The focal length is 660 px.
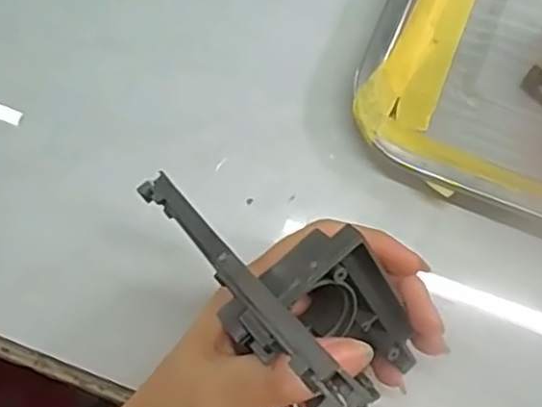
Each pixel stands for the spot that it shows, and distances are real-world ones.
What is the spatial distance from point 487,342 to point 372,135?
11.1cm

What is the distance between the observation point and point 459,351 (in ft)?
0.984

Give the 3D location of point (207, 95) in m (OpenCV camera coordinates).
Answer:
(-0.031, -0.055, 0.343)

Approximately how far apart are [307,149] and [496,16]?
124 millimetres

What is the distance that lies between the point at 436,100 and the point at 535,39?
6.3cm

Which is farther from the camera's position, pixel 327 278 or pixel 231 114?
pixel 231 114

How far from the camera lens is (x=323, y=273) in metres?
0.229

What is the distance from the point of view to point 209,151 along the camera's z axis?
13.21 inches

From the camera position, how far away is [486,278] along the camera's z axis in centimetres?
30.6

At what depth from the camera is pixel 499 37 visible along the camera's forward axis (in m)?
0.331

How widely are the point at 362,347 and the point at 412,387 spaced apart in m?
0.094

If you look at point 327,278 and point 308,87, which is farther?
point 308,87

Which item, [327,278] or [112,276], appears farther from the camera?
[112,276]

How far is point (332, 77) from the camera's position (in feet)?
1.100

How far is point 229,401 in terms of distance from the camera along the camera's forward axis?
0.226 metres

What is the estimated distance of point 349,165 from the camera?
1.064ft

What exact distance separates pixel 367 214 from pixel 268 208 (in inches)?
1.91

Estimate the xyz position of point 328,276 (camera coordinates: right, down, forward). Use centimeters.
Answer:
(2.1, 2.5, 23.0)

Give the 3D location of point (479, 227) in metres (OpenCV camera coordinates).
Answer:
(0.102, 0.012, 0.308)

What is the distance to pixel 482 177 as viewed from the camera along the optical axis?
0.963 feet

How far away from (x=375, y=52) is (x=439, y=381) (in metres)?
0.160
